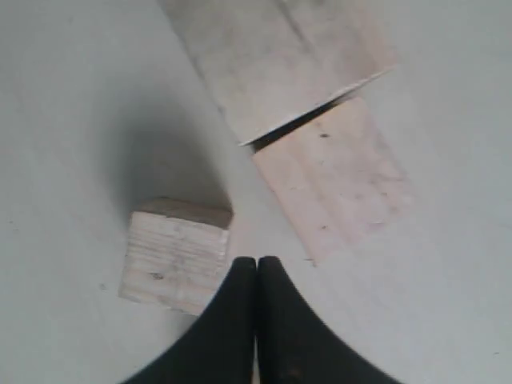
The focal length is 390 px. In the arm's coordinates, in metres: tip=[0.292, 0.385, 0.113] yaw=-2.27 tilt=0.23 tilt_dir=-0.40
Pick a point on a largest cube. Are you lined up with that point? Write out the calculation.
Largest cube: at (272, 56)
Where the gripper would land: (264, 198)
Offset right in the image ≈ 0.003 m
Offset up in the image ≈ 0.076 m
Image right, in the arm's axes = (cos(yaw), sin(yaw)) = (cos(-2.27), sin(-2.27)) = (-0.644, -0.765)
Image up, in the arm's axes = (-sin(yaw), cos(yaw)) = (0.765, -0.644)
Move = offset right * image right + offset up * image up = 0.003 * (-0.644, -0.765) + 0.076 * (0.765, -0.644) = (0.056, -0.051) m
Goal = tip + move = (0.292, 0.385) + (0.056, -0.051) = (0.348, 0.334) m
Length of the move = sqrt(0.056^2 + (-0.051)^2) = 0.076 m
Lined up (within 0.02 m)? 0.076 >= 0.02, so no
